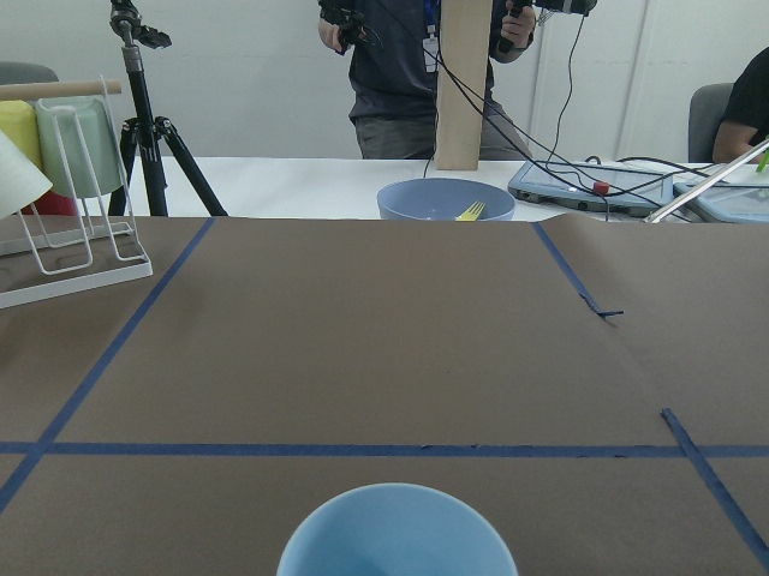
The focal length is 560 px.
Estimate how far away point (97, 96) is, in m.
0.522
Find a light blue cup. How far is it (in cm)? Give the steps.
Position in the image: (380, 528)
Opposite edges: (297, 529), (494, 529)
Span in the image = 494 - 297 = 197 px
Real span ≈ 6.7 cm
Depth = focal length × real span / span in the image = 560 × 6.7 / 197 = 19.0 cm
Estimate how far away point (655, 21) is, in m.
2.324
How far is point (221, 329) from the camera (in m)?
0.464
